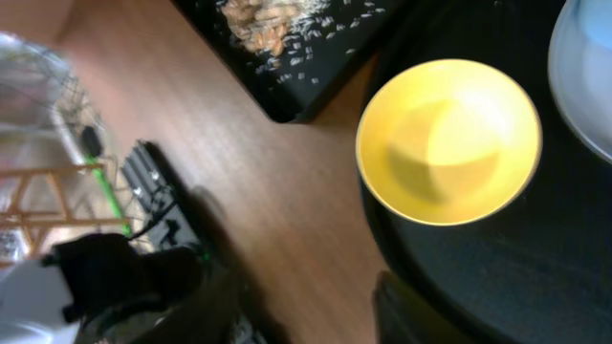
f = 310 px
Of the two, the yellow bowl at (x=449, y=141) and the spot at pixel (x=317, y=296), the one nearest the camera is the yellow bowl at (x=449, y=141).
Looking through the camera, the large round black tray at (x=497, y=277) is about 24 cm away.
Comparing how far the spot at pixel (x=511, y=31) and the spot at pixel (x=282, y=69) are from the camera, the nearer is the spot at pixel (x=511, y=31).
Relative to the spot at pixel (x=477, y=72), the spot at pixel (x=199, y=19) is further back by 19 cm.
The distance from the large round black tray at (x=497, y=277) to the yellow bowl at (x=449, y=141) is 11 cm.
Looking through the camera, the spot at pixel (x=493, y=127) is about 24 cm away.
